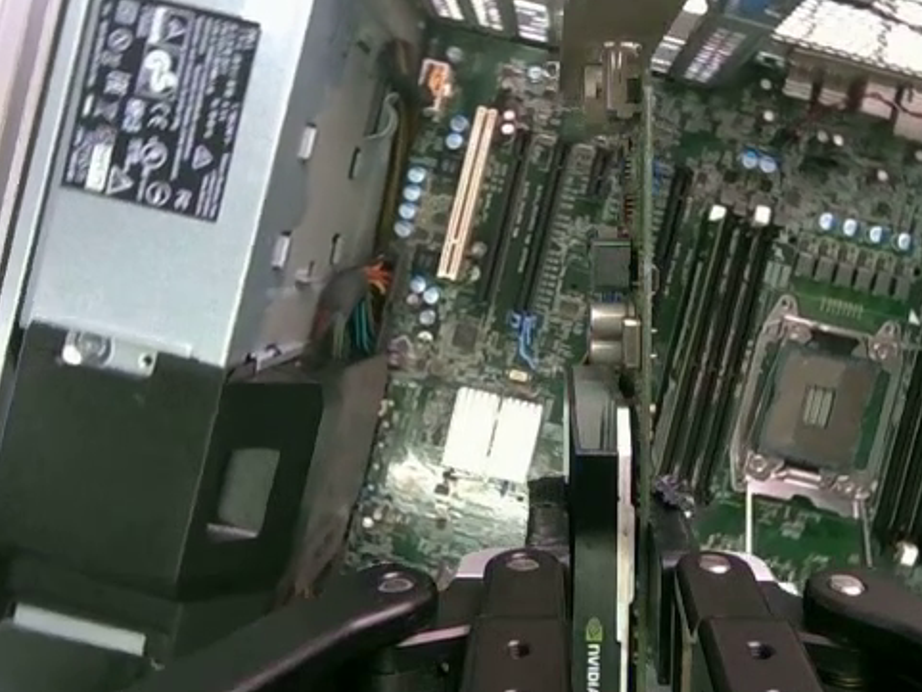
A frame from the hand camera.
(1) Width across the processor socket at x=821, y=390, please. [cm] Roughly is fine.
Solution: Around 8 cm, I'd say.
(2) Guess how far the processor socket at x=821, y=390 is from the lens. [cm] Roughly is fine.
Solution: The depth is 38 cm.
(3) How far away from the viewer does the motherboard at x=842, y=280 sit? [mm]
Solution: 380 mm from the camera.
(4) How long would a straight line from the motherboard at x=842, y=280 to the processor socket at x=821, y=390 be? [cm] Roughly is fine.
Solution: Looks like 6 cm.
